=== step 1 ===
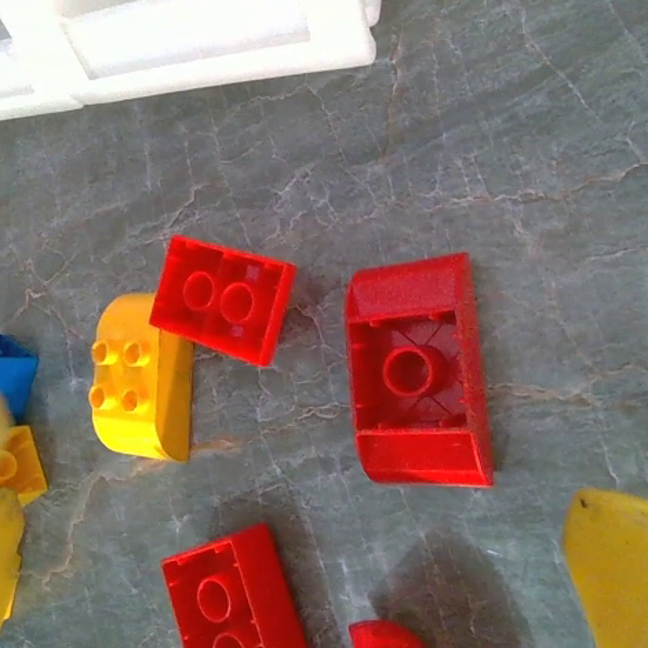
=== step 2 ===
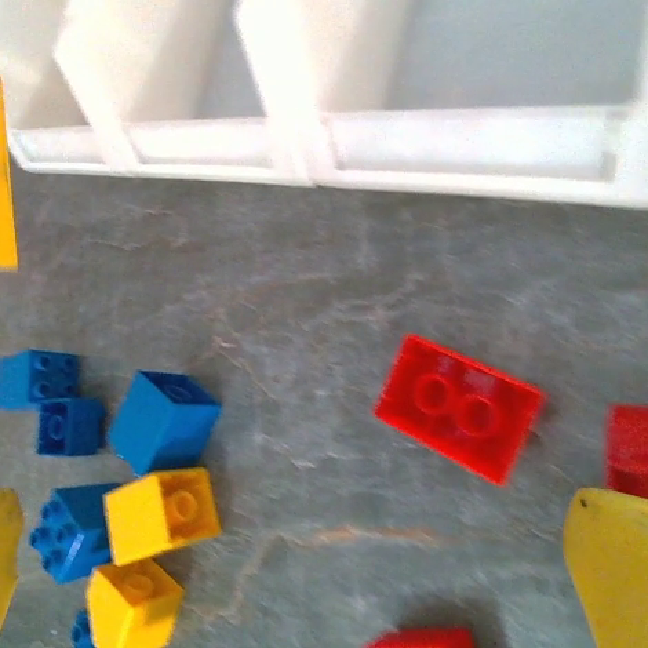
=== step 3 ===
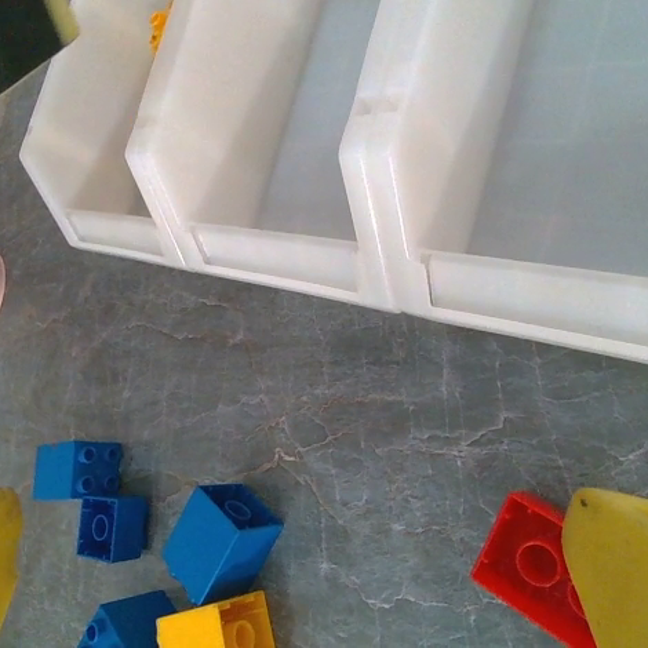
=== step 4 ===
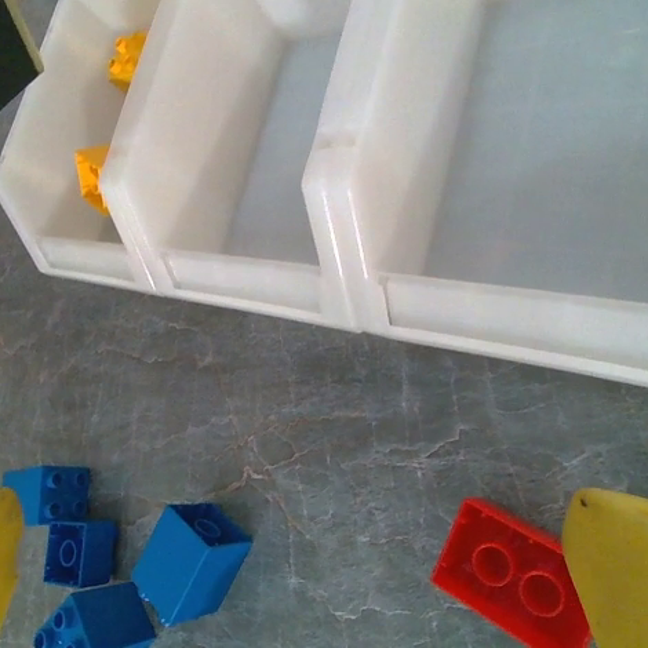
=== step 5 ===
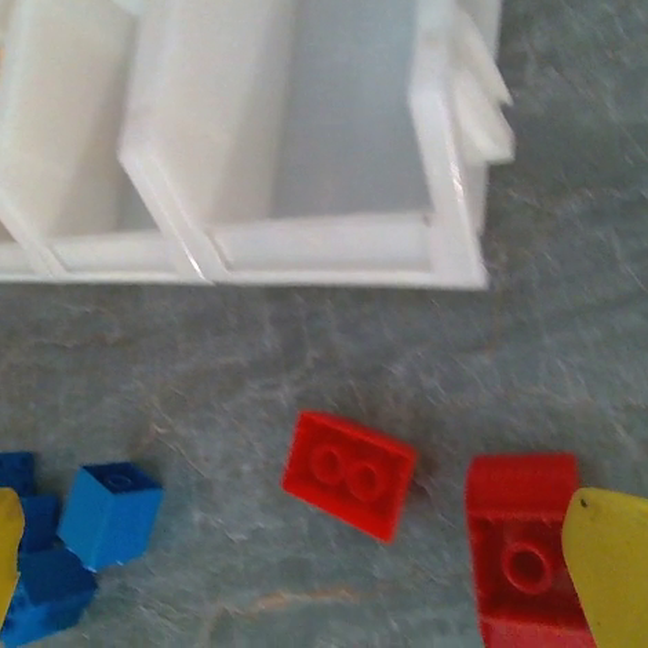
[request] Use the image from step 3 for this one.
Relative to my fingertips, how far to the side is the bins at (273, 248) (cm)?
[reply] left by 0.8 cm
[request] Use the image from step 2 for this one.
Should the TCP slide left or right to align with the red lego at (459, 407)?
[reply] right
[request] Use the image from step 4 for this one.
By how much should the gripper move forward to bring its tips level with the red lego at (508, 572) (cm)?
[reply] roughly 5.1 cm
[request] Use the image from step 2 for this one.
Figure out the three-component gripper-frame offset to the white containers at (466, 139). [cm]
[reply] right by 5.4 cm, up by 4.8 cm, forward by 10.5 cm
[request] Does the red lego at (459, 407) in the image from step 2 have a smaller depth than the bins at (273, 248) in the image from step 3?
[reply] yep
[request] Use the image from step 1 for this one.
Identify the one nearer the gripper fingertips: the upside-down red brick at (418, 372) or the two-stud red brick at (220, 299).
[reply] the upside-down red brick
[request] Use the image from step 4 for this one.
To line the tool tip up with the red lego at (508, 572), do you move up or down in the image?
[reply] down
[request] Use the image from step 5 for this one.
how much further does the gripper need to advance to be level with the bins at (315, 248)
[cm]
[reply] roughly 12.0 cm
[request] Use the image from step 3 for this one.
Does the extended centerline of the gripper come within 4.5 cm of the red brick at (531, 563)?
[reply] nope
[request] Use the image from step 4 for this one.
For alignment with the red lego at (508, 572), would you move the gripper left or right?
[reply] right
